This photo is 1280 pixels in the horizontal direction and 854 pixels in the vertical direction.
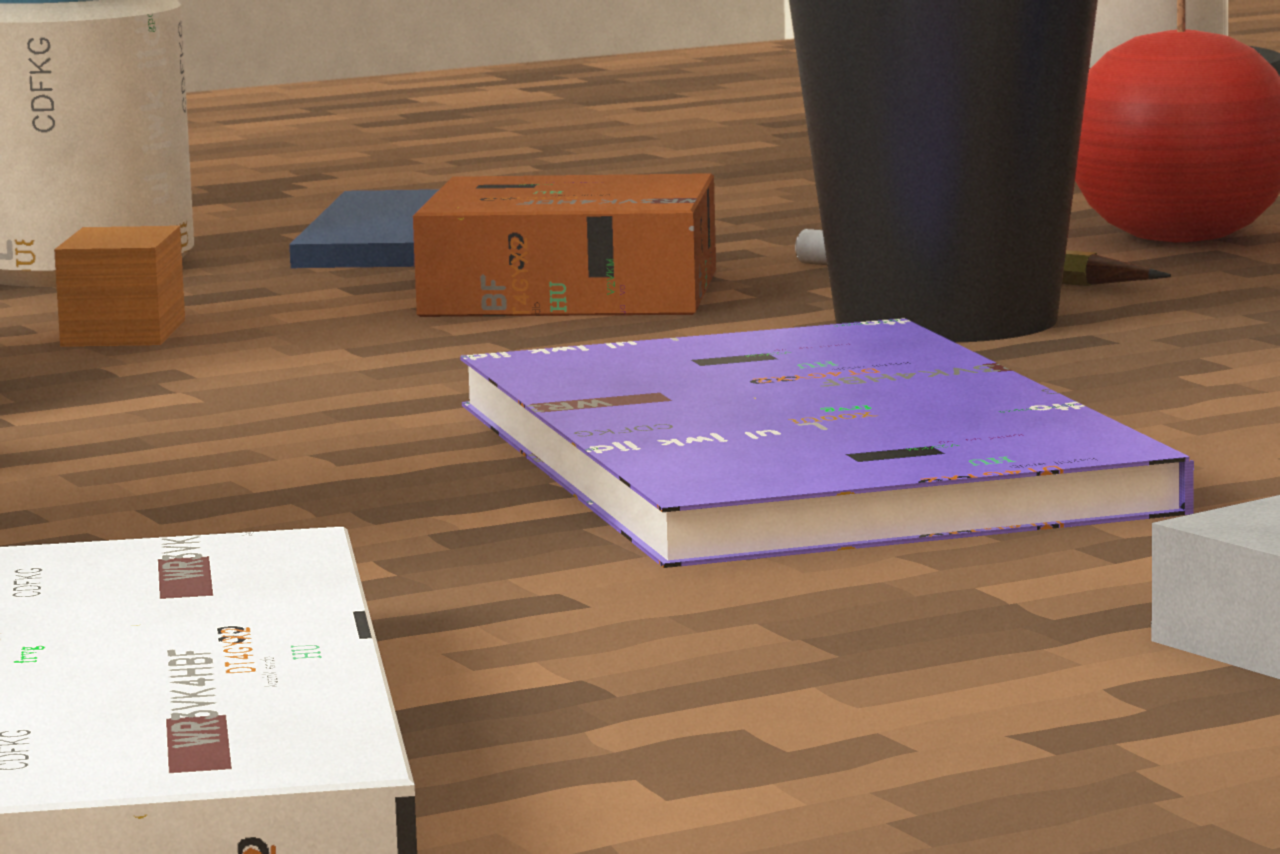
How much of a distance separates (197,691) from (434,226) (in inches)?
17.09

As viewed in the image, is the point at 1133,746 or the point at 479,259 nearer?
the point at 1133,746

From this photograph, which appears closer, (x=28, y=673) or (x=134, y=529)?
(x=28, y=673)

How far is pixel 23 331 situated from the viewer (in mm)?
1029

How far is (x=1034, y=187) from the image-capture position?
3.182ft

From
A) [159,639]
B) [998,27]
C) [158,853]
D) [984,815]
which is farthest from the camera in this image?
[998,27]

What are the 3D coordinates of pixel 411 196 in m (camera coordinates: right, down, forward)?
(-0.074, -0.075, 1.202)

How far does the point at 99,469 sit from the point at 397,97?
66.9cm

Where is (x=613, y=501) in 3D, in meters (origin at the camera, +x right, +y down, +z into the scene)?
(-0.006, 0.016, 0.793)

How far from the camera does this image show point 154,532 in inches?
31.37

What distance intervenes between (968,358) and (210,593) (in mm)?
279

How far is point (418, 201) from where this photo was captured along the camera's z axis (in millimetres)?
1191

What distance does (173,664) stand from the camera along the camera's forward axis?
62.1cm

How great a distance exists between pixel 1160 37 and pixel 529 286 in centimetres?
21.5

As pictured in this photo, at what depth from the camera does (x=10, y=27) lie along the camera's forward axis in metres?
1.076

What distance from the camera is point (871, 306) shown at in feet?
3.223

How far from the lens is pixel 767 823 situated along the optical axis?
59.4 centimetres
